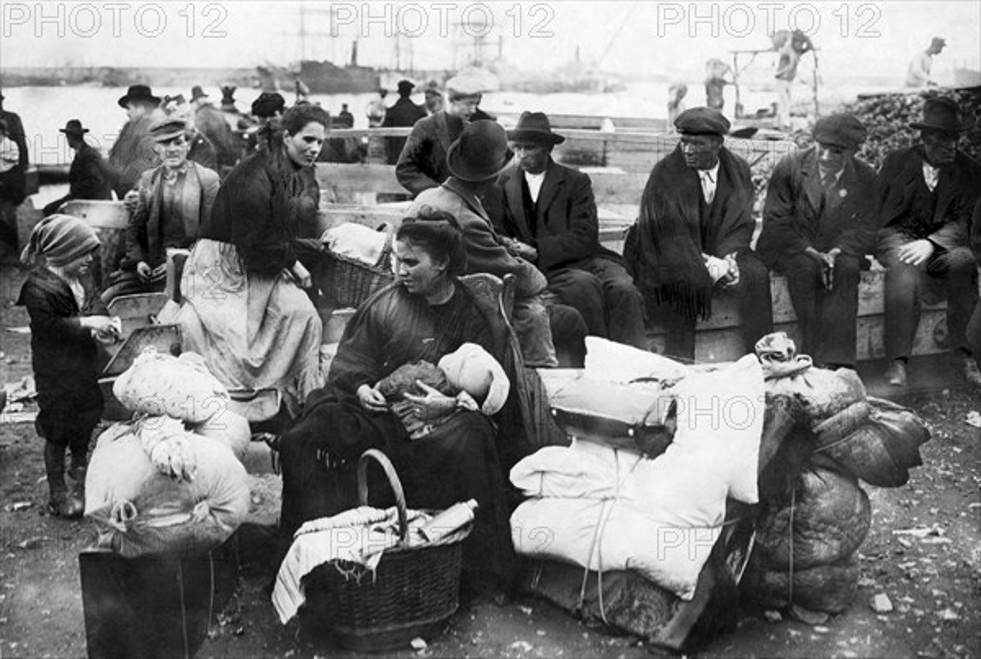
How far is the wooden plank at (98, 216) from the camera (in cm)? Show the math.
Opposite edges: (60, 212), (128, 212)
Physical size ≈ 36.3 cm
Apparent size = 128 − 60 = 68 px
Focal length ≈ 1100 px
Distance = focal length × physical size / apparent size = 1100 × 36.3 / 68 = 587.2 cm
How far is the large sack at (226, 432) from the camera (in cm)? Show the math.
Opposite edges: (195, 428), (244, 458)
Physical size ≈ 21.2 cm
Apparent size = √((244 − 195)² + (458 − 428)²) = 57 px
Distance = focal length × physical size / apparent size = 1100 × 21.2 / 57 = 409.1 cm
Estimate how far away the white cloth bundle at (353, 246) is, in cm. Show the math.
Opposite edges: (321, 236), (390, 250)
Physical size ≈ 32.8 cm
Apparent size = √((390 − 321)² + (250 − 236)²) = 70 px
Distance = focal length × physical size / apparent size = 1100 × 32.8 / 70 = 515.4 cm
